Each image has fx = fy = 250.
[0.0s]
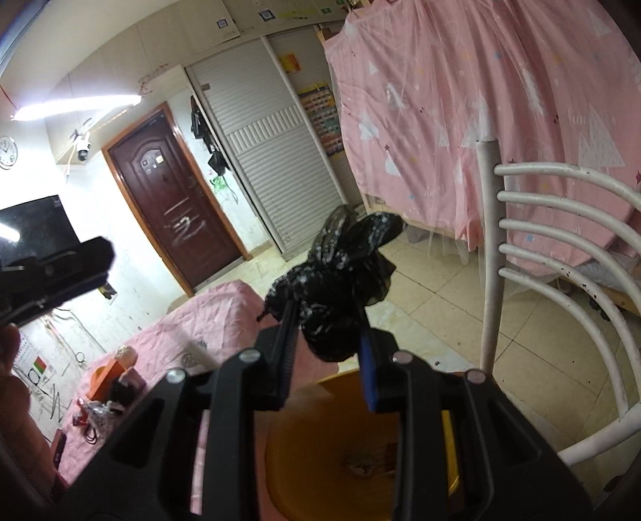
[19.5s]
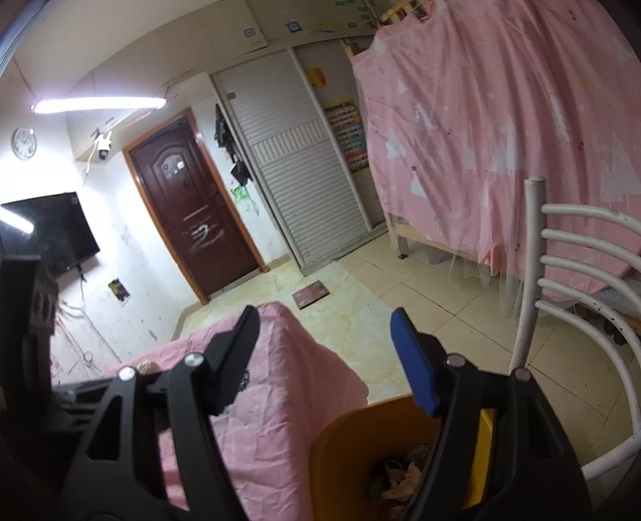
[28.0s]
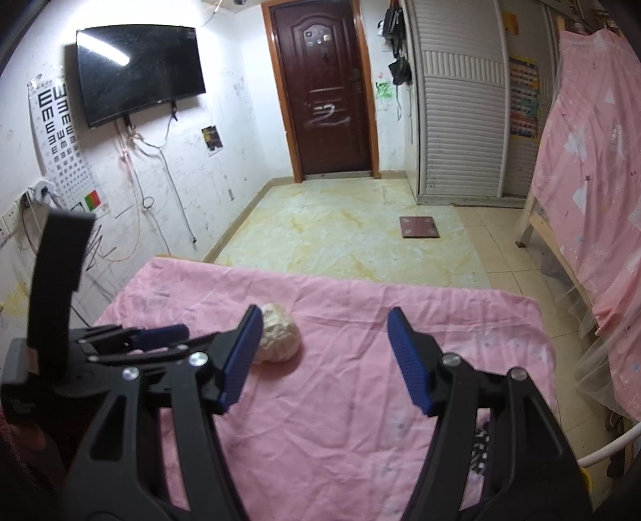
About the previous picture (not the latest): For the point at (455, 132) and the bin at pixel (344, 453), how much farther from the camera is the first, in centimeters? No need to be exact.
The point at (455, 132) is 68 centimeters farther back.

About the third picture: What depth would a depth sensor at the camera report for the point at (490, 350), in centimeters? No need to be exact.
I'd estimate 17 centimeters.

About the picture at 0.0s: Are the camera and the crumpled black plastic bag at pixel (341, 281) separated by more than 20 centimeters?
no

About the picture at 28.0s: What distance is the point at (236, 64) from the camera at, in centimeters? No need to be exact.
The depth is 172 centimeters.

